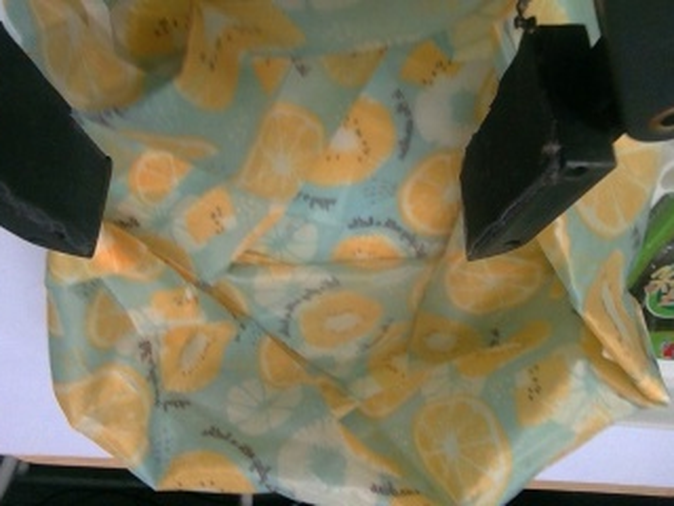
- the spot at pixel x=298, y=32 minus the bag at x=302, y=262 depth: -118 mm
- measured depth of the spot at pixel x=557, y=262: 137 mm
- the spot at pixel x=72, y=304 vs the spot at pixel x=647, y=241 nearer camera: the spot at pixel x=72, y=304
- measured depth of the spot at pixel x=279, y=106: 176 mm
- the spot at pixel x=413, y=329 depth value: 271 mm
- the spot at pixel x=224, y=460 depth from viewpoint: 200 mm
